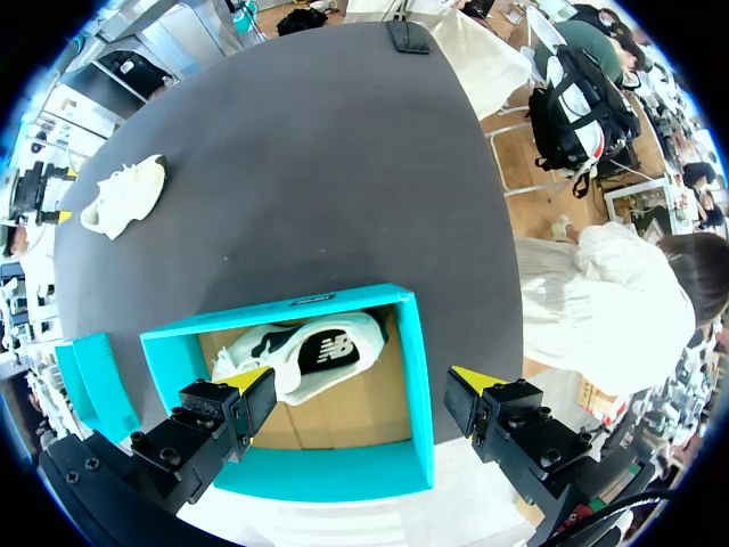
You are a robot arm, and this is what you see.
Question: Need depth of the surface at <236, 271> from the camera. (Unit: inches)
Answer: 14.3

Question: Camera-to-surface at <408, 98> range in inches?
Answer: 13.9

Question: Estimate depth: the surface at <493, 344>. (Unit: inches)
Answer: 14.6

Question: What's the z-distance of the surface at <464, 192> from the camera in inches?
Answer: 14.2

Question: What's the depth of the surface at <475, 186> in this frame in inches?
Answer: 14.2

